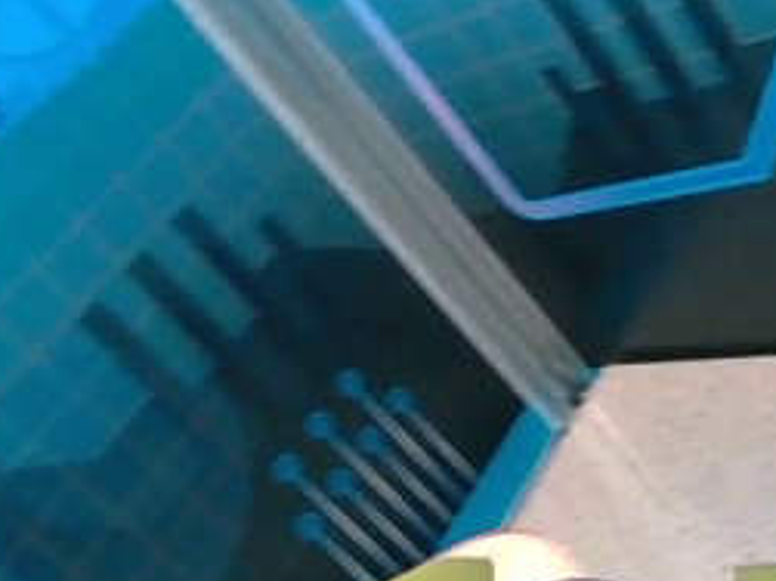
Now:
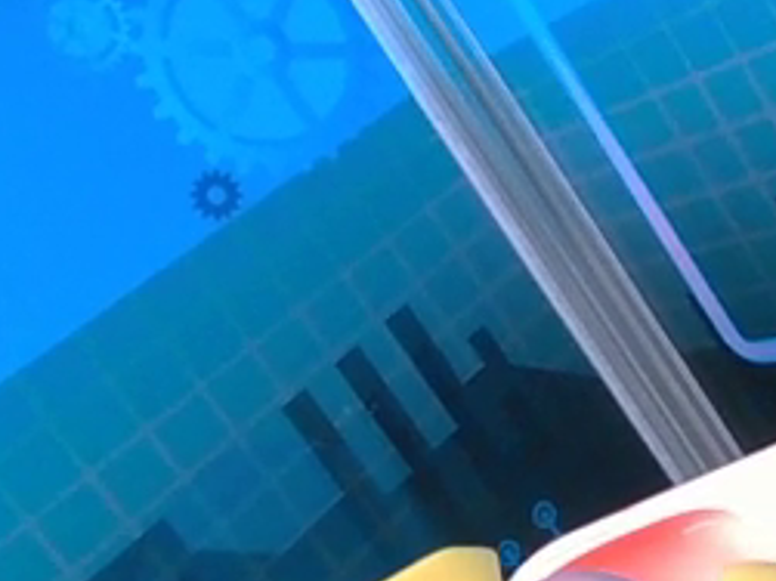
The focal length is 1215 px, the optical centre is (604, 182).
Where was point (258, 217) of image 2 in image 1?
[23, 135]
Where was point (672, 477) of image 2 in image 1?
[468, 332]
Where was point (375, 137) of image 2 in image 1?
[136, 39]
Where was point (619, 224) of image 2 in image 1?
[393, 101]
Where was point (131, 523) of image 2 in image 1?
out of view
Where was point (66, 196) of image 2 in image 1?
out of view
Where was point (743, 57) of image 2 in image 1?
out of view
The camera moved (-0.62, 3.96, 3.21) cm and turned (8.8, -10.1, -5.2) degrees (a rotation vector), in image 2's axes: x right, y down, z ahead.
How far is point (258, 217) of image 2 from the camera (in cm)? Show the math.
Same point in image 1: (23, 135)
Lens distortion: small
With the camera's turn undone = (23, 135) rotated by (-8.8, 10.1, 5.2) degrees = (265, 279)
Disparity in y = 279 − 217 = 62 px
Pixels from centre = 279 − 182 = 97 px
Depth = (focal length × move down − pixels from centre × move ahead) ÷ disparity = (1215 × 3.96 − 97 × 3.21) ÷ 62 = (4811.4 − 311.37) ÷ 62 = 4500.03 ÷ 62 = 72.6 cm
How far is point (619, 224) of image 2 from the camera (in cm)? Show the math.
Same point in image 1: (393, 101)
Lens distortion: small
With the camera's turn undone = (393, 101) rotated by (-8.8, 10.1, 5.2) degrees = (609, 279)
Disparity in y = 279 − 224 = 55 px
Pixels from centre = 279 − 182 = 97 px
Depth = (focal length × move down − pixels from centre × move ahead) ÷ disparity = (1215 × 3.96 − 97 × 3.21) ÷ 55 = (4811.4 − 311.37) ÷ 55 = 4500.03 ÷ 55 = 81.8 cm
